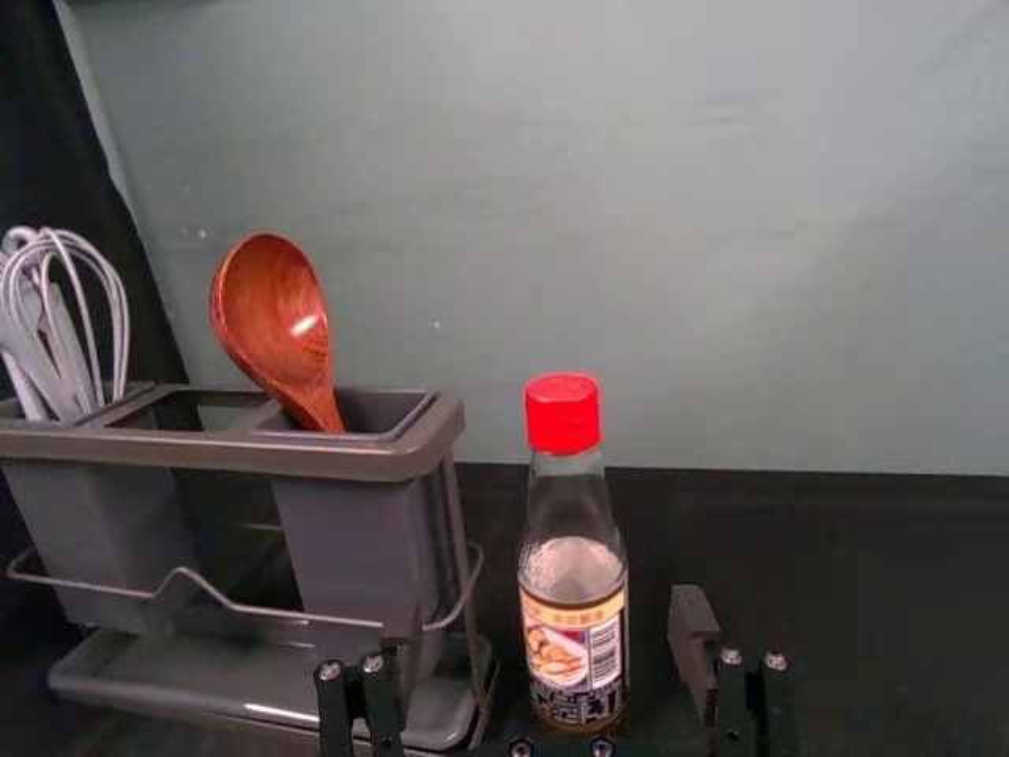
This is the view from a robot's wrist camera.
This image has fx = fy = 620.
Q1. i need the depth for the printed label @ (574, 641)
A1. roughly 0.251 m

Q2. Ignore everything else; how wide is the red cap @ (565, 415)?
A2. roughly 0.029 m

